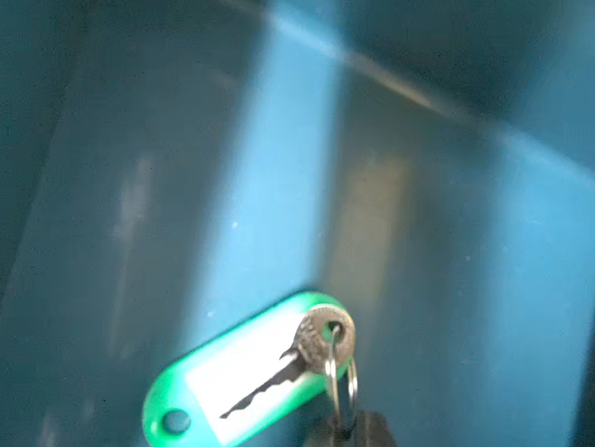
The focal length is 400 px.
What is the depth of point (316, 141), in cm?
9.7
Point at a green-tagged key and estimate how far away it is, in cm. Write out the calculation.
Position in the image: (239, 386)
Endpoints: (223, 333), (274, 423)
Size in the image = sqrt((274 - 223)^2 + (423 - 333)^2) = 103 px
Physical size ≈ 2.3 cm
Depth = focal length * physical size / size in the image = 400 * 2.3 / 103 = 8.9 cm
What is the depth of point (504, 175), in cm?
12.1
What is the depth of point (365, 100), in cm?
10.2
